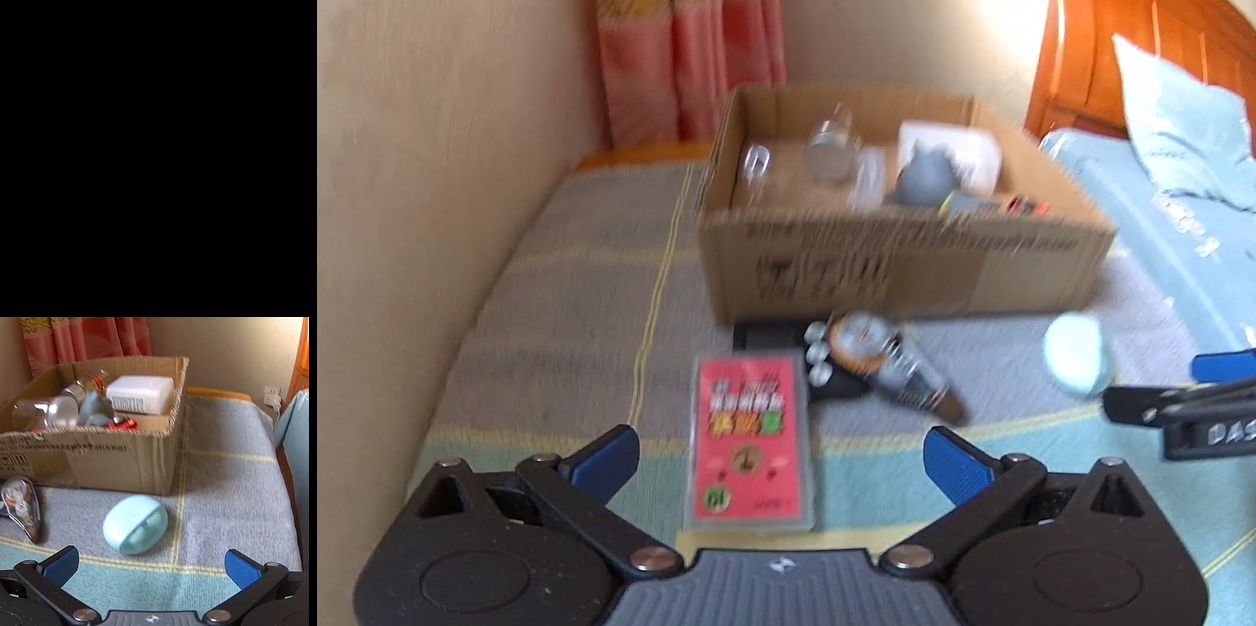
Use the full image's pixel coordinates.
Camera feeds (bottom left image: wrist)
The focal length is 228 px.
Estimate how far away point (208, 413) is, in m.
0.34
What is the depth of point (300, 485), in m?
0.70
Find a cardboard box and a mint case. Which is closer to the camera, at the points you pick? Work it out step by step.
Cardboard box: at (75, 462), depth ≈ 20.9 cm
Mint case: at (135, 529), depth ≈ 18.5 cm
Depths: 18.5 < 20.9
Answer: mint case
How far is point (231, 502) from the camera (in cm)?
22.3
